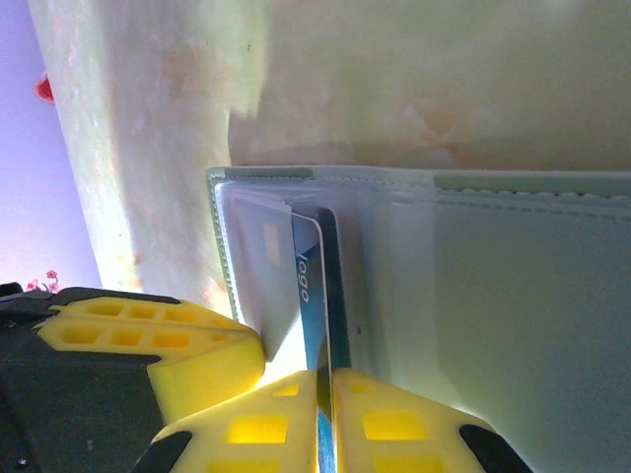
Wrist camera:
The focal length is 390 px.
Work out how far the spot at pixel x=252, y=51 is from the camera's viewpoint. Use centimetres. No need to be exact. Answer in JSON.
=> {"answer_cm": 12}
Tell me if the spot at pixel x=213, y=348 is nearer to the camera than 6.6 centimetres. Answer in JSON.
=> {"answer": false}
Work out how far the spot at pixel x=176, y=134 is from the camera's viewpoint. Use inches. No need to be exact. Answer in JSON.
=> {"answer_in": 7}
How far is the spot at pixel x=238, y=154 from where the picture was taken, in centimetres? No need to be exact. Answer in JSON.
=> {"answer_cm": 14}
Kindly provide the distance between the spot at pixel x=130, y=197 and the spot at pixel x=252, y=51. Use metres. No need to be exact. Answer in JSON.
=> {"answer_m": 0.20}
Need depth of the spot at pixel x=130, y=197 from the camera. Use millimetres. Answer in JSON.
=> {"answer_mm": 275}
